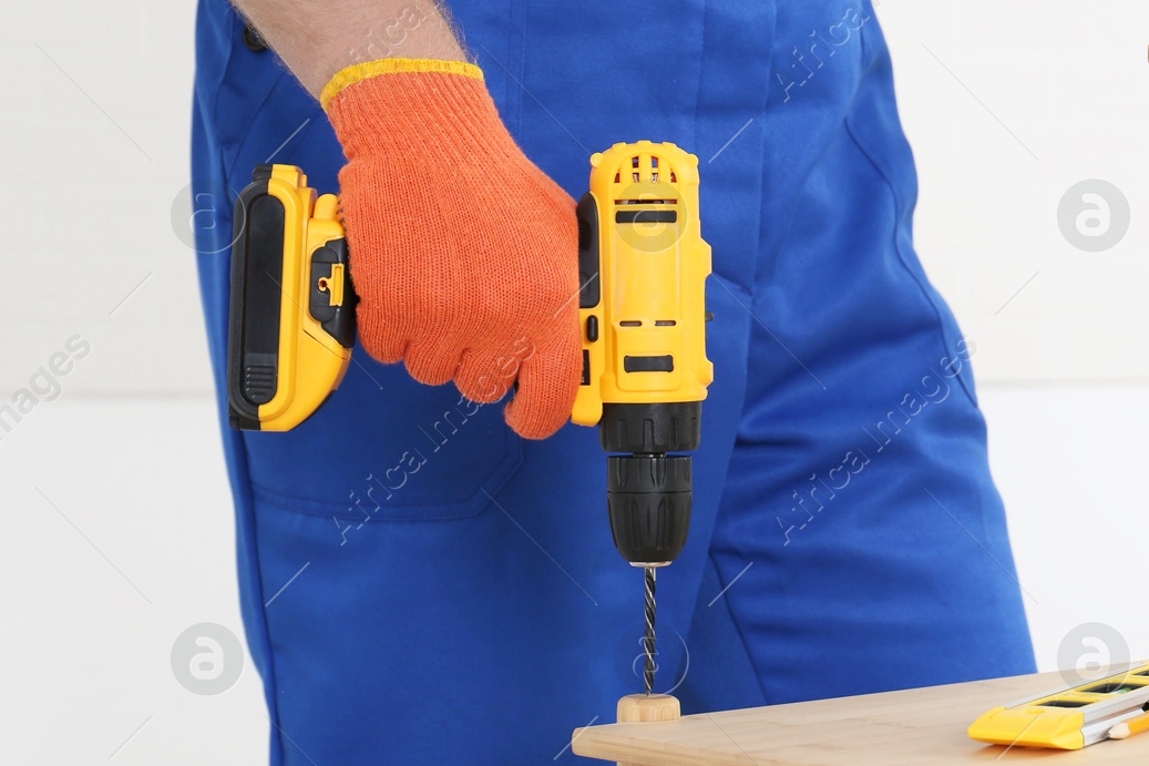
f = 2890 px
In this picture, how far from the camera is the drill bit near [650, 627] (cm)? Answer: Depth: 128.1 centimeters.
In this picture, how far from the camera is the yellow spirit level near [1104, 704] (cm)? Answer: Depth: 121.2 centimeters.
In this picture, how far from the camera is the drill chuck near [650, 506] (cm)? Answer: Depth: 123.5 centimeters.
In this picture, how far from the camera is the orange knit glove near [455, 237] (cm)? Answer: Depth: 118.3 centimeters.
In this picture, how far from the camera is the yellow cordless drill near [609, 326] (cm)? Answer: Depth: 121.4 centimeters.
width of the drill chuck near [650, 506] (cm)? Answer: 3.6 centimeters wide.
